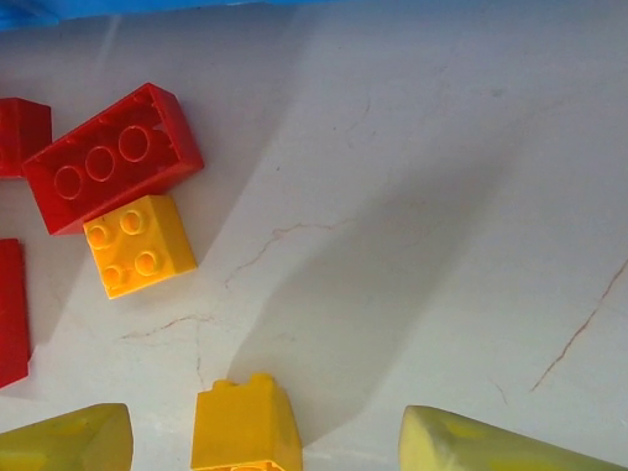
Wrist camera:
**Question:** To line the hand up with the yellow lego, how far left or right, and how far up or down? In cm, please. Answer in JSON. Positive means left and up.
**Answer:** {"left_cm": 0.6, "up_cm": -5.9}

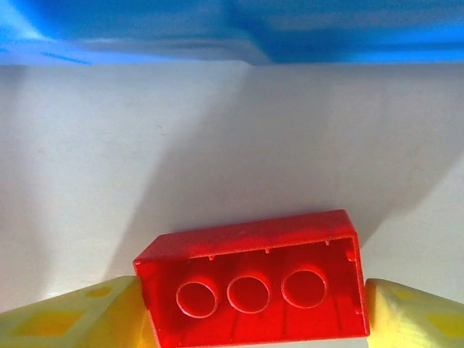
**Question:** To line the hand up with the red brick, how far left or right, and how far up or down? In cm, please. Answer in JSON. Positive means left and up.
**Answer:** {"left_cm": 0.1, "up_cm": 0.5}

